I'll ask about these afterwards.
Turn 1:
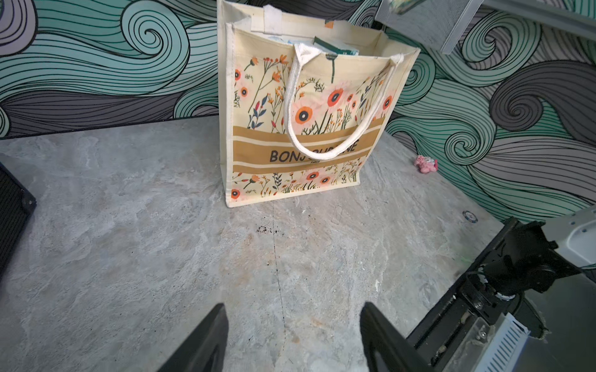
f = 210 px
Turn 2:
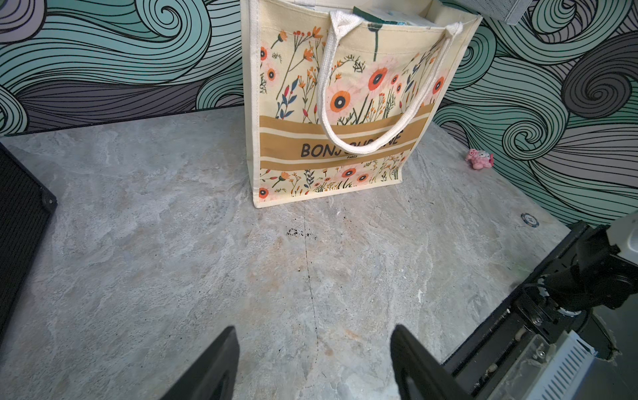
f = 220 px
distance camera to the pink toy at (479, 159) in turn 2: 64 cm
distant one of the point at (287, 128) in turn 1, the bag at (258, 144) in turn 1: the bag at (258, 144) in turn 1
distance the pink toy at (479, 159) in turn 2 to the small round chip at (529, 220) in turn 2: 19 cm
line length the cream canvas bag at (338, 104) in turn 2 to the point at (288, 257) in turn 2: 25 cm
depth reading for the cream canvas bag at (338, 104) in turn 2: 31 cm
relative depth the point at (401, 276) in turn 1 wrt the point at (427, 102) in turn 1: -33 cm
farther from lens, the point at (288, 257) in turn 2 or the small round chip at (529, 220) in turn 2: the small round chip at (529, 220) in turn 2
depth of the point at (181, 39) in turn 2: 52 cm
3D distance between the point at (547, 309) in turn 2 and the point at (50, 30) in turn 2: 102 cm
